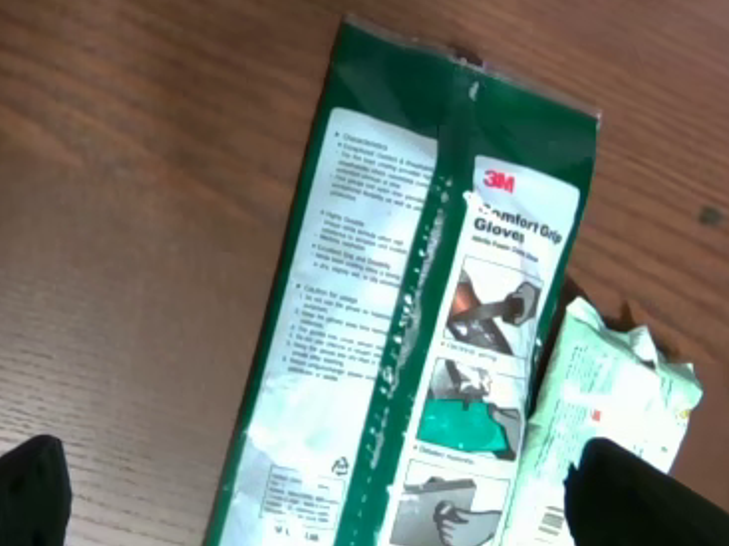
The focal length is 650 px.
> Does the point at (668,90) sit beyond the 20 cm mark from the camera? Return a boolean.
True
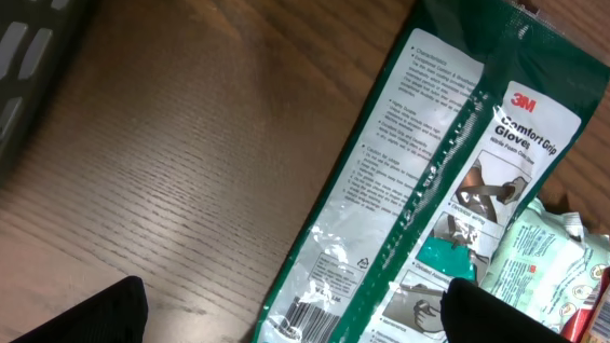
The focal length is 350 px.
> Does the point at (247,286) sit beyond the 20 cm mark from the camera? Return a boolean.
True
